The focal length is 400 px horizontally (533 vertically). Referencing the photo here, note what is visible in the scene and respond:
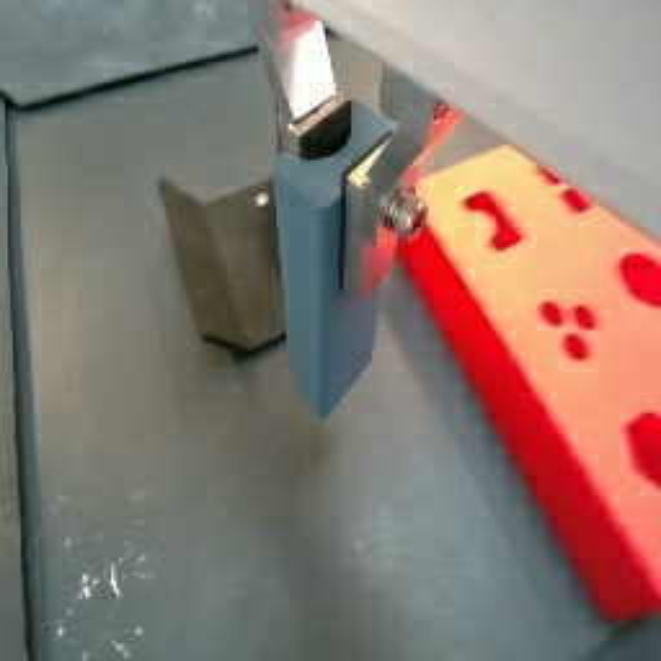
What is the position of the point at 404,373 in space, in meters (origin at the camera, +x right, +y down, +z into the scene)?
(0.057, 0.023, 0.284)

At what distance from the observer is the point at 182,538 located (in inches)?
9.15

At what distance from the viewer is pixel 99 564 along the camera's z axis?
0.738 ft

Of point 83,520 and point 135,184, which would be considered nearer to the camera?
point 83,520

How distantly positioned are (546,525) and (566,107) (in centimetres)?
23.6

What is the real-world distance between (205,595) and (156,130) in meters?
0.323

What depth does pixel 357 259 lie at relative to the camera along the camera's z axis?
0.483ft

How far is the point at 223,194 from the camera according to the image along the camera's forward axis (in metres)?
0.355

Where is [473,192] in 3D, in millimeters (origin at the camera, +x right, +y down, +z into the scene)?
(110, -75, 292)

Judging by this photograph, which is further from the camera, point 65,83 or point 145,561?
point 65,83

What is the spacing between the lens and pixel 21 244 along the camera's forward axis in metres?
0.324

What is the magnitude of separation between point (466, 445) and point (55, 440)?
0.264m

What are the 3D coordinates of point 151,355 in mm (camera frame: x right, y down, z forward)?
(-121, 13, 284)

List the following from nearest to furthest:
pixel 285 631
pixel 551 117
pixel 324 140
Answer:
pixel 551 117 → pixel 324 140 → pixel 285 631

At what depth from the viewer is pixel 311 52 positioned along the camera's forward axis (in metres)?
0.131

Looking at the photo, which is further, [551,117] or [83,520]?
[83,520]

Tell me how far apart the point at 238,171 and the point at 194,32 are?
0.158 m

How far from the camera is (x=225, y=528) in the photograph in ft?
0.774

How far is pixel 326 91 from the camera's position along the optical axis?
13.9 cm

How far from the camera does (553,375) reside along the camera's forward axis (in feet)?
0.748

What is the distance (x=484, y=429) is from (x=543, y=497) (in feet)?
0.148

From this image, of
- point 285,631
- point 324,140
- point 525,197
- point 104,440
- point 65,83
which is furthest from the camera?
point 65,83

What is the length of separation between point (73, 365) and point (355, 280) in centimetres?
22.6
